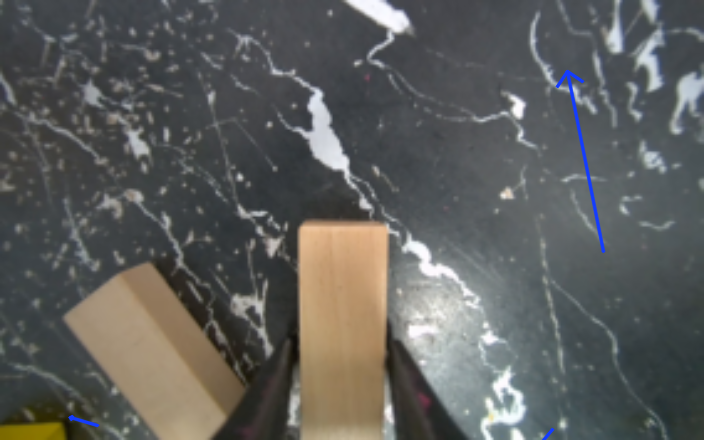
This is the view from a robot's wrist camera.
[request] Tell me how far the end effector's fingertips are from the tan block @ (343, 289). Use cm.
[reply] Distance is 3.2 cm.
